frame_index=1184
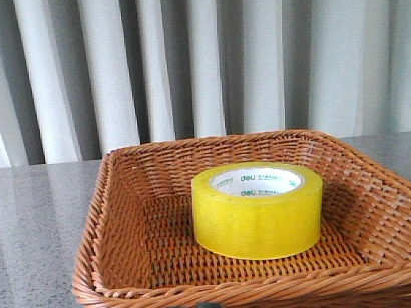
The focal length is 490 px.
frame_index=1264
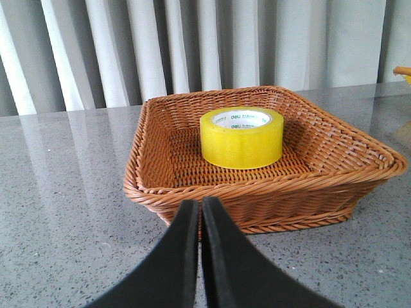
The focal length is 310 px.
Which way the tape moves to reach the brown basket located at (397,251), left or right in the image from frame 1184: right.
